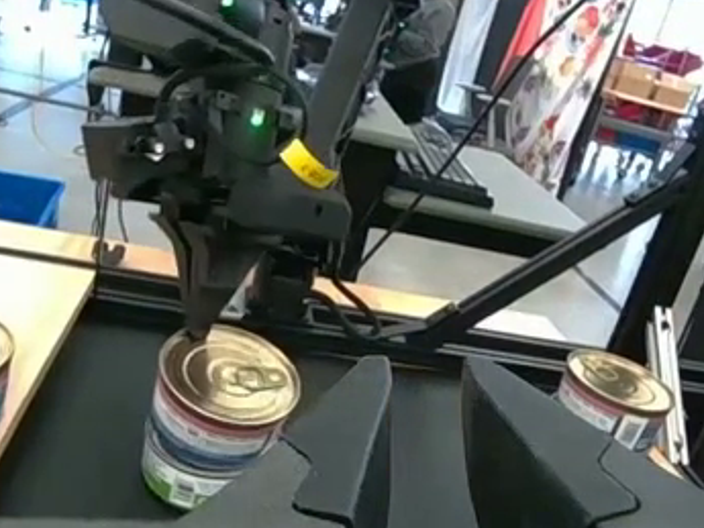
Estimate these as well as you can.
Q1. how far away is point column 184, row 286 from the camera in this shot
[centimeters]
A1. From the viewpoint of this photo, point column 184, row 286 is 41.9 cm away.

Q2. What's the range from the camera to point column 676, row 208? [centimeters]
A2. Point column 676, row 208 appears at a camera distance of 62.4 cm.

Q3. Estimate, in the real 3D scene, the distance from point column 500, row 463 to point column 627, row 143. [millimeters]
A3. A string stretched from point column 500, row 463 to point column 627, row 143 would measure 5165 mm.

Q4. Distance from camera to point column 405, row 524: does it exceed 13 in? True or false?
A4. true

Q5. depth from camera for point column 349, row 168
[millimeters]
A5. Point column 349, row 168 lies at roughly 977 mm from the camera.

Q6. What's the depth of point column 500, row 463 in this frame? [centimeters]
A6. The range from the camera to point column 500, row 463 is 8.2 cm.

